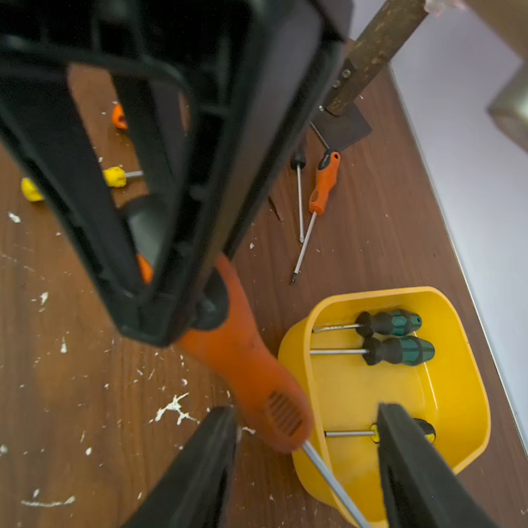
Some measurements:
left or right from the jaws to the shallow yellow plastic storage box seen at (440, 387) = right
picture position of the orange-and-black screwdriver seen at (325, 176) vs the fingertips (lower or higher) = higher
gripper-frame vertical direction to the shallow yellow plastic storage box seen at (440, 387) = down
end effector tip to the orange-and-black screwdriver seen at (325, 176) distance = 0.380 m
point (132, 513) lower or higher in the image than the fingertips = lower
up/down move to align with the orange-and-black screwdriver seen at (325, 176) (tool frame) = down by 0.042 m
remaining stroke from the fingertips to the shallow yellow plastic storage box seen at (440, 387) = 0.227 m
